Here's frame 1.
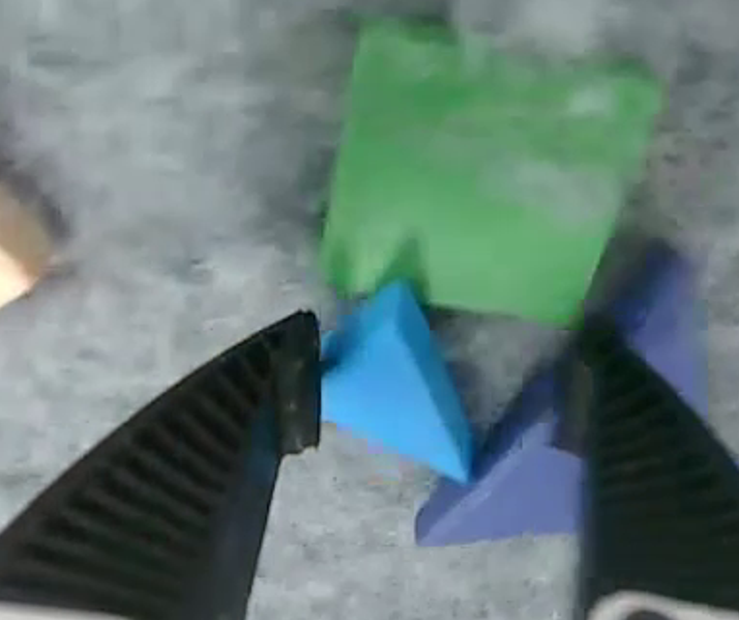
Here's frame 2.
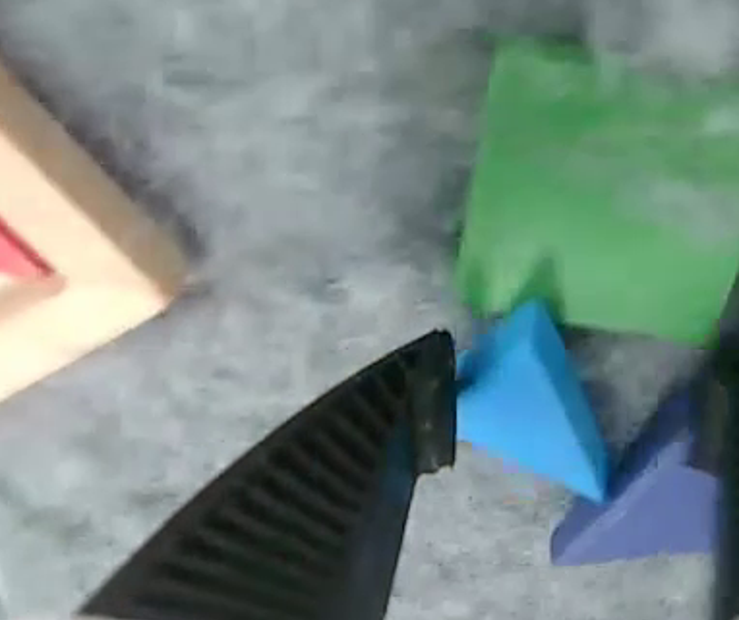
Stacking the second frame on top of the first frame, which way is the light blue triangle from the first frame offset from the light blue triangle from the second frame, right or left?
left

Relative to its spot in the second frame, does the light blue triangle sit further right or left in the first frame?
left

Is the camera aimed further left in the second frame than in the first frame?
yes

